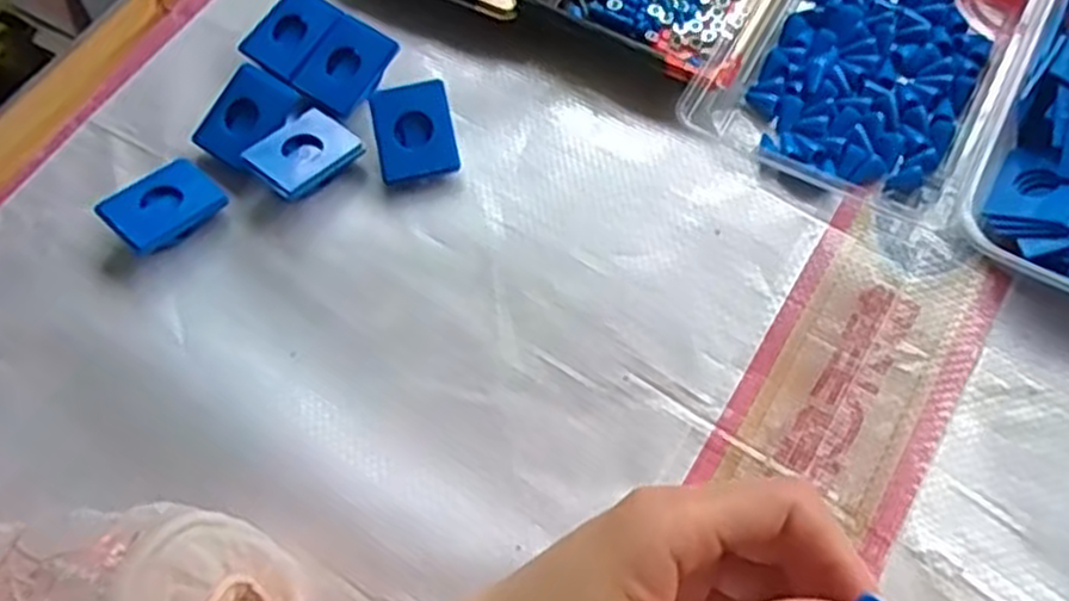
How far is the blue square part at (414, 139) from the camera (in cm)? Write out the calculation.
Edge pixels: (406, 84), (426, 180)
Physical size: about 4.4 cm
Size in pixels = sqrt((426 - 406)^2 + (180 - 84)^2) = 98 px
Focal length: about 940 px
Depth = focal length * physical size / size in pixels = 940 * 4.4 / 98 = 42.2 cm
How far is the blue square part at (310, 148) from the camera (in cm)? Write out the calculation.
Edge pixels: (264, 181), (344, 125)
Physical size: about 4.3 cm
Size in pixels = sqrt((344 - 264)^2 + (181 - 125)^2) = 98 px
Depth = focal length * physical size / size in pixels = 940 * 4.3 / 98 = 41.2 cm
